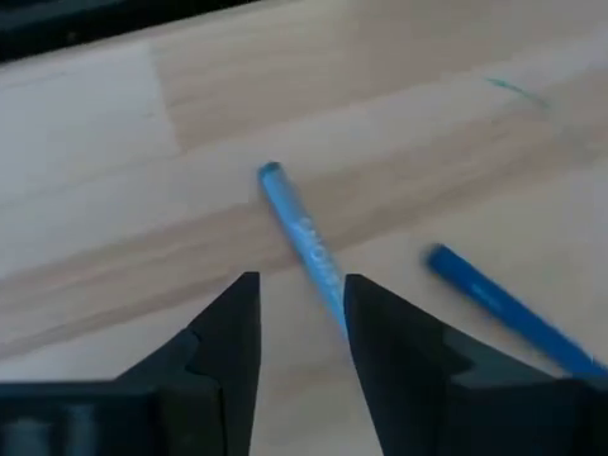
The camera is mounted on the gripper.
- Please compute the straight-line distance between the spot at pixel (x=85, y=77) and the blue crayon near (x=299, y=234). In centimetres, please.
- Roughly 8.6 cm.
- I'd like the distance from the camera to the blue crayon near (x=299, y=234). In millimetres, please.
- I'd say 126 mm.
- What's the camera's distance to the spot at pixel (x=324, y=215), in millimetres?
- About 132 mm from the camera.
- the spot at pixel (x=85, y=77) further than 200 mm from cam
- no
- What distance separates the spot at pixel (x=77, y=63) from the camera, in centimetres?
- Approximately 12.7 cm.
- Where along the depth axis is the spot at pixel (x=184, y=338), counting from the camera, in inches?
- Its depth is about 2.7 in.
